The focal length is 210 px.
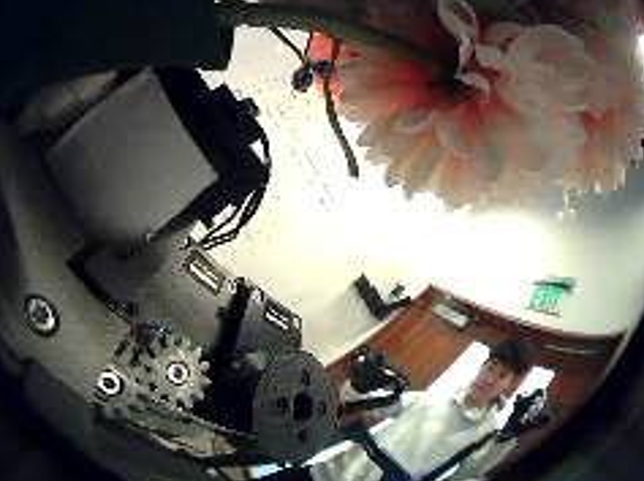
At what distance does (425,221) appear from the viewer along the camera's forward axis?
1623 mm

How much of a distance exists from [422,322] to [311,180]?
1.34 meters

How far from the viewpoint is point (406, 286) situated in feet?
5.70

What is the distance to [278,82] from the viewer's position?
906 mm

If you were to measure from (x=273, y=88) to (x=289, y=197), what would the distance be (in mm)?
642

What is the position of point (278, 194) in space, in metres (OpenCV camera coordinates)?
(-0.241, -0.247, 1.122)

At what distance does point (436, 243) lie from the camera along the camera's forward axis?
5.747ft

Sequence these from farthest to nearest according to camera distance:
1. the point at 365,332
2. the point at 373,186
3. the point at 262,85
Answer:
the point at 365,332, the point at 373,186, the point at 262,85

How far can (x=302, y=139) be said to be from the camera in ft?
3.52

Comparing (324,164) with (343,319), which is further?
(343,319)

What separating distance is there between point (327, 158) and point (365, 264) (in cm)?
77.6

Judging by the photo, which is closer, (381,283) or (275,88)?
(275,88)

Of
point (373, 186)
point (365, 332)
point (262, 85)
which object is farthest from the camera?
point (365, 332)

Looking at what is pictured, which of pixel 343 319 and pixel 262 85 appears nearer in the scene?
pixel 262 85

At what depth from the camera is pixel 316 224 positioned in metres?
1.26

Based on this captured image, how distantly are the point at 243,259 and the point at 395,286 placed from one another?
1.16 m

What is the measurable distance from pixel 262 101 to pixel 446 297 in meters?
1.81

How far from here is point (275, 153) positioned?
1044mm

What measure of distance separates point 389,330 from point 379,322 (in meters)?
0.12

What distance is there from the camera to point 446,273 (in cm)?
164.1

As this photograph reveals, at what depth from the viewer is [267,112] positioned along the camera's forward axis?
95.0cm

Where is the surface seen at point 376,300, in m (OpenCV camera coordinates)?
(0.386, 0.450, 1.557)

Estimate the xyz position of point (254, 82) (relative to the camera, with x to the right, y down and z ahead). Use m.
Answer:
(-0.378, -0.830, 0.853)
